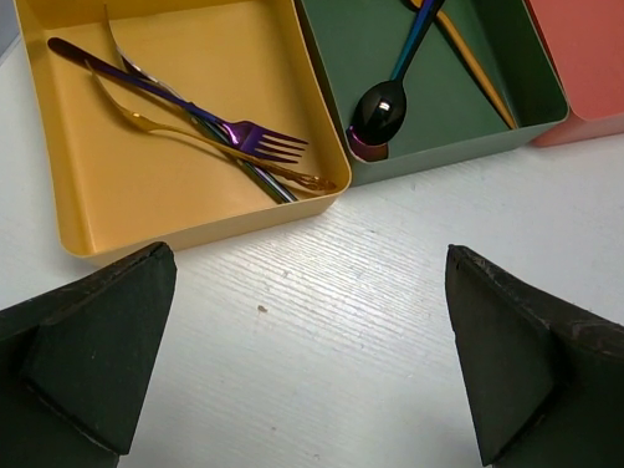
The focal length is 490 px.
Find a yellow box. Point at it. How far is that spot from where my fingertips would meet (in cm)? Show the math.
Where the fingertips would meet: at (307, 255), depth ≈ 14.9 cm
Yellow box: at (205, 15), depth ≈ 39.9 cm
Ahead = object depth − fingertip depth = 39.9 − 14.9 = 25.0 cm
Right of the fingertips ≈ -9.3 cm
Down from the fingertips ≈ -16.8 cm
Total distance = √(ahead² + right² + down²) = √(25.0² + (-9.3)² + (-16.8)²) = 31.5 cm
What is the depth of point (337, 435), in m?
0.334
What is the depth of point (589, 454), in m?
0.068
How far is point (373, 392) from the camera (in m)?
0.346
